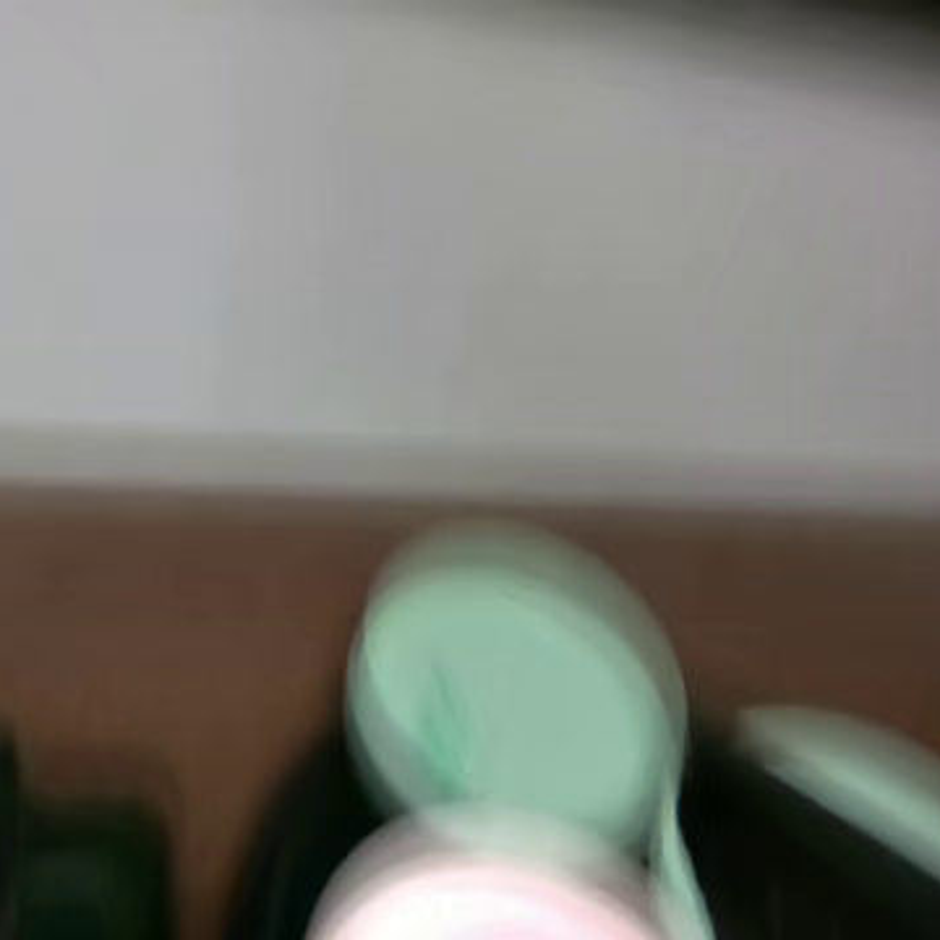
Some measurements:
1. Can you tell me the distance from the gripper's fingers to the plates at (518, 685)? (in millimeters)
400 mm.
